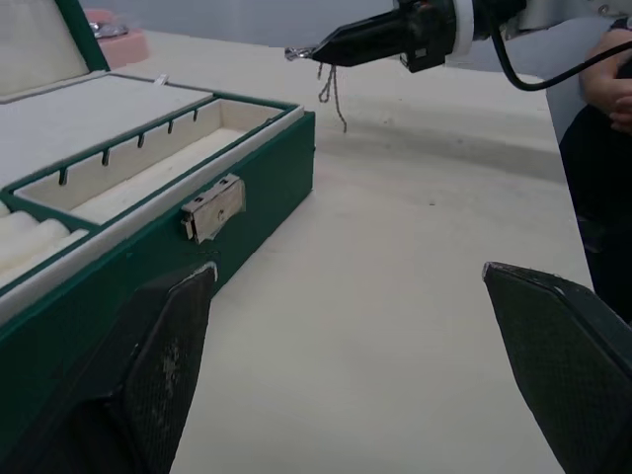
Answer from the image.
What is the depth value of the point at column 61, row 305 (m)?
0.11 metres from the camera.

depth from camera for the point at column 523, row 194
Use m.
Approximately 0.29 metres.

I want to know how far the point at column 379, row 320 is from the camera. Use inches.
Around 7 inches.

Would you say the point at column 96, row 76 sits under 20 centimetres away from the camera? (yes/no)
no

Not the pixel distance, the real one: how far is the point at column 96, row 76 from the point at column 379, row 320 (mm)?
Estimated: 265 millimetres.

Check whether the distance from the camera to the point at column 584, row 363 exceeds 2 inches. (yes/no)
yes

